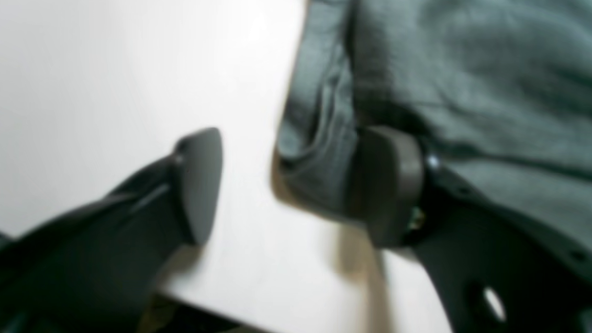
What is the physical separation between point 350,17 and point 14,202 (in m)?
0.185

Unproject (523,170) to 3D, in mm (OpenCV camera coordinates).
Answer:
(89, 2, 110)

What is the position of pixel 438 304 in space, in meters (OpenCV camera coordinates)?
(0.059, 0.057, 0.117)

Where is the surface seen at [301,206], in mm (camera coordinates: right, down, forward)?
(2, 17, 126)

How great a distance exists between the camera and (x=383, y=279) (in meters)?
0.121

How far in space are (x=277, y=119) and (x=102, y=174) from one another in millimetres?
90

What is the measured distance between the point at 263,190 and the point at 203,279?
0.048 metres

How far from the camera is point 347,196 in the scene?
0.113 metres

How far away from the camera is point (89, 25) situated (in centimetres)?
14.2

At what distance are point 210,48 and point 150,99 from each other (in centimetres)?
3.8

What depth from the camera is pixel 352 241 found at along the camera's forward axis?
123mm

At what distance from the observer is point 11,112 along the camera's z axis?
14.5 cm

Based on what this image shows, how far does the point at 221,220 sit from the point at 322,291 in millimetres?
54

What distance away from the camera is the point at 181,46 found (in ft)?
0.446

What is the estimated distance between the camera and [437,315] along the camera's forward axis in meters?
0.117

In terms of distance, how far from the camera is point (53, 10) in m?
0.145

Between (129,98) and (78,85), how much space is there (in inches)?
1.15

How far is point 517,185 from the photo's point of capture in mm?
110
